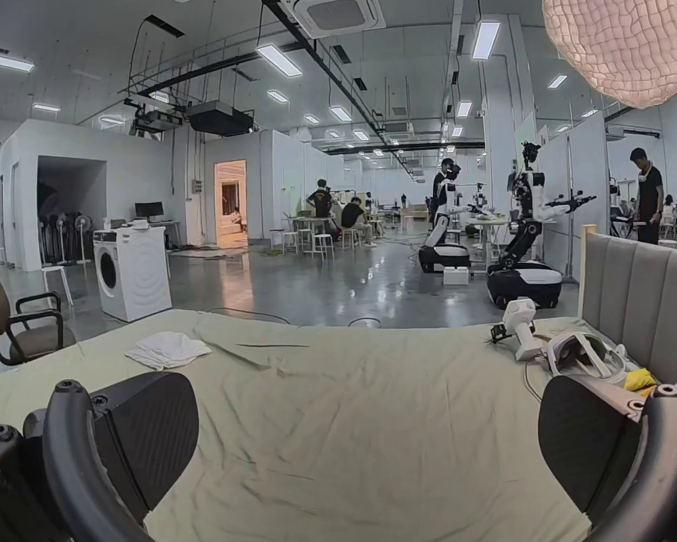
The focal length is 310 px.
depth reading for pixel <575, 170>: 255 centimeters
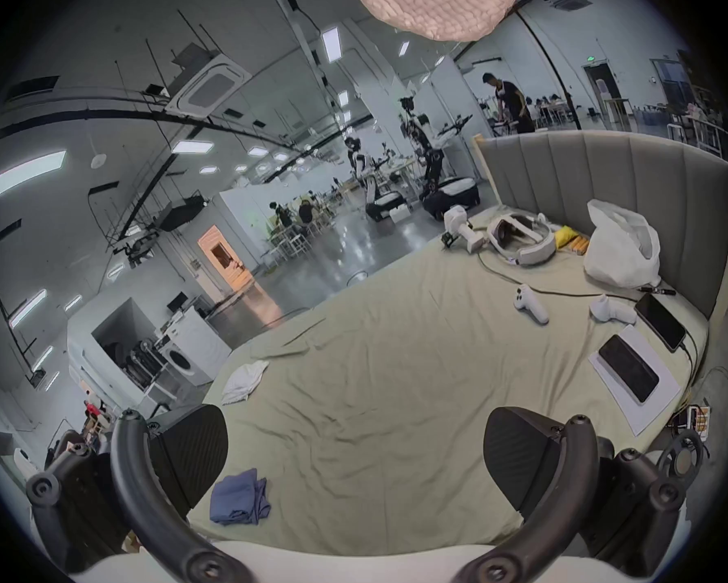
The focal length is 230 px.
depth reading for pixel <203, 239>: 638 centimeters
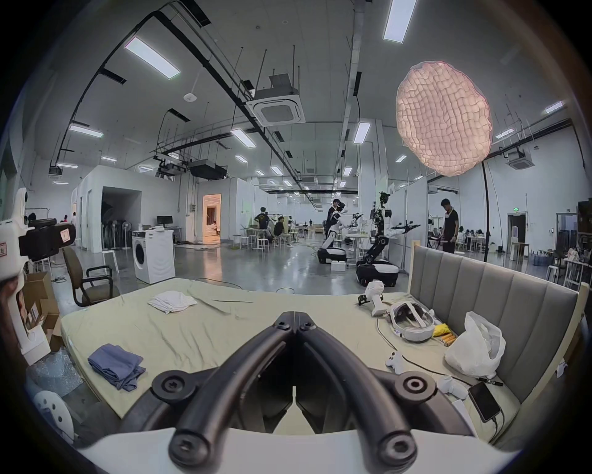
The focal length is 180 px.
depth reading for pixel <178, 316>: 73 centimeters
